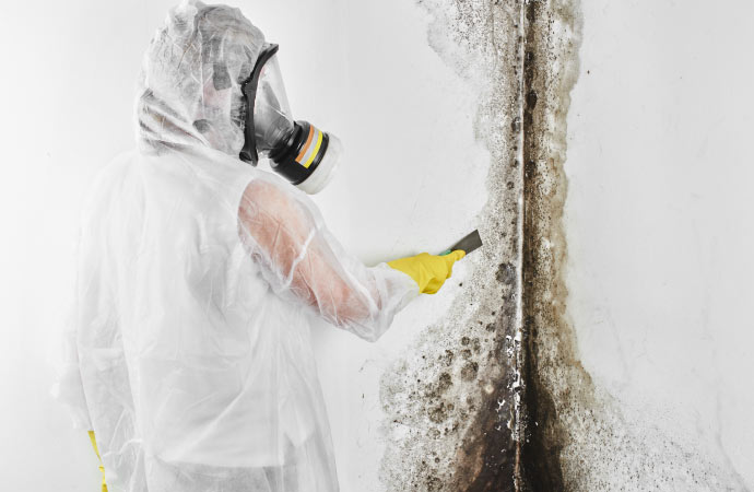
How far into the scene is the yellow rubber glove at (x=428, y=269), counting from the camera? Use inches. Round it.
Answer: The camera is 49 inches from the yellow rubber glove at (x=428, y=269).
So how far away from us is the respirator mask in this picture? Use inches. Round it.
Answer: Maybe 40 inches.
